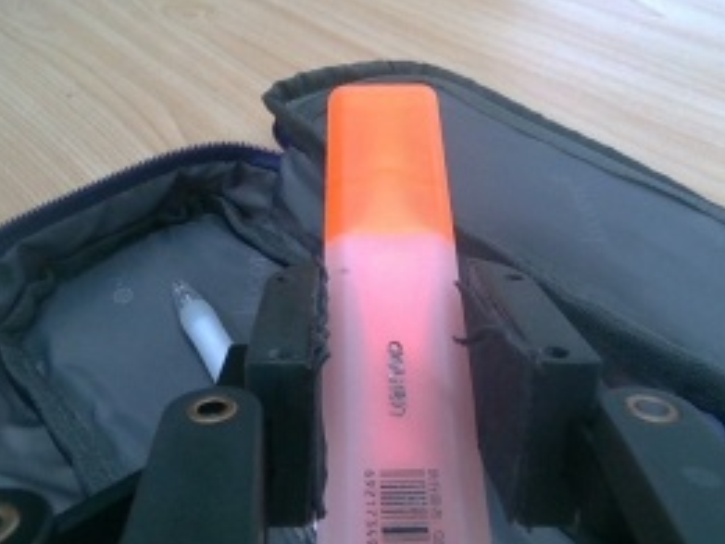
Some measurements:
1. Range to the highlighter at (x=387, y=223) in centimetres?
9.1 centimeters.
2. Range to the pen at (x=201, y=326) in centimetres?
19.6 centimeters.
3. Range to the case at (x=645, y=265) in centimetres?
17.5 centimeters.
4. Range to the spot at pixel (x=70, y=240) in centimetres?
20.7 centimeters.
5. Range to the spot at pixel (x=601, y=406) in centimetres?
6.9 centimeters.
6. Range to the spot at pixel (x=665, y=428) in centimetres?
6.5 centimeters.
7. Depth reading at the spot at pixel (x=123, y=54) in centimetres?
33.6 centimeters.
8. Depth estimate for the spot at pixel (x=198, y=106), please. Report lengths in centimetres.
29.9 centimeters.
